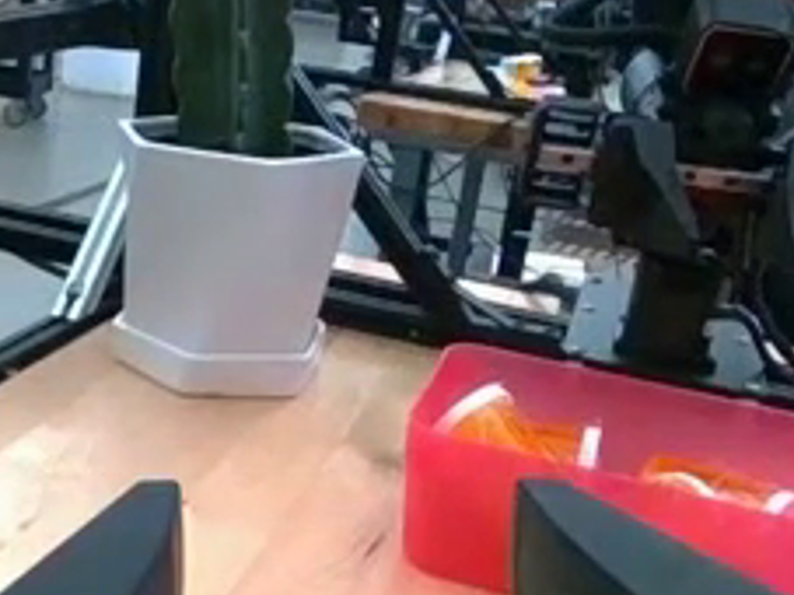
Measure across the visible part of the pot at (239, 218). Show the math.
Actual span ≈ 13.6 cm
Edges: (230, 392), (242, 154)
Span in the image = sqrt((242 - 230)^2 + (392 - 154)^2) = 238 px
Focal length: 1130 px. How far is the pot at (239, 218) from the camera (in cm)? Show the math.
Distance = focal length * actual span / span in the image = 1130 * 13.6 / 238 = 64.6 cm
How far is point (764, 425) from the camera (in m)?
0.53
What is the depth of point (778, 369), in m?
0.74
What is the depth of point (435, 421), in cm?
52.2
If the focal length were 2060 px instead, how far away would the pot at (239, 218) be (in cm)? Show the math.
Distance = focal length * actual span / span in the image = 2060 * 13.6 / 238 = 117.7 cm
